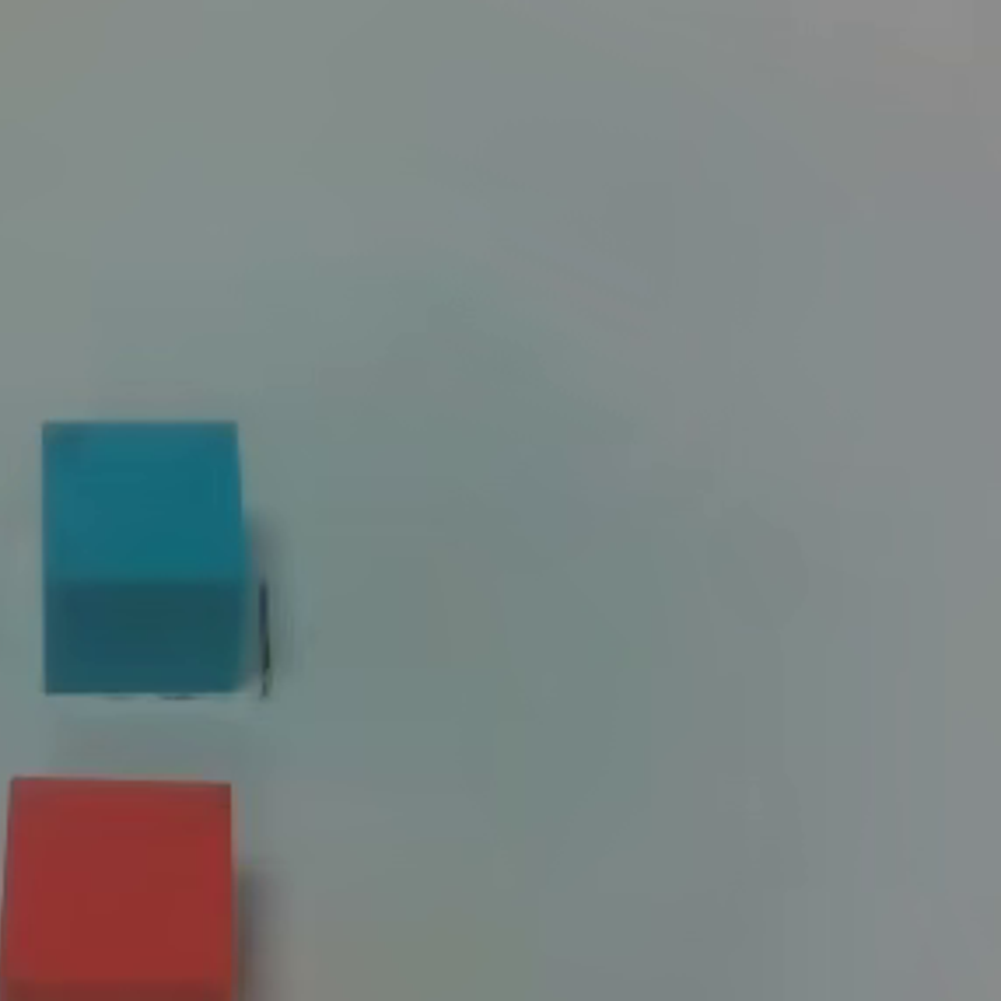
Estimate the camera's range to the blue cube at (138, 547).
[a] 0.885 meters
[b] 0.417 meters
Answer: [b]
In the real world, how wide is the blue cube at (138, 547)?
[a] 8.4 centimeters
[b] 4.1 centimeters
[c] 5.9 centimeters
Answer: [b]
